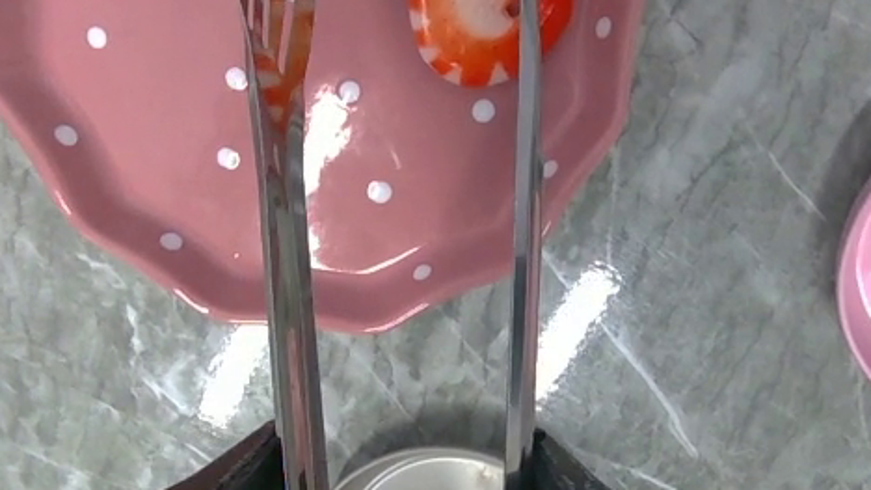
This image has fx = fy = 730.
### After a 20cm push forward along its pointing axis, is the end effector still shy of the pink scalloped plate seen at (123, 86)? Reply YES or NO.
NO

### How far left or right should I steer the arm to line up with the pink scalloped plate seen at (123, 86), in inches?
left by 3.7

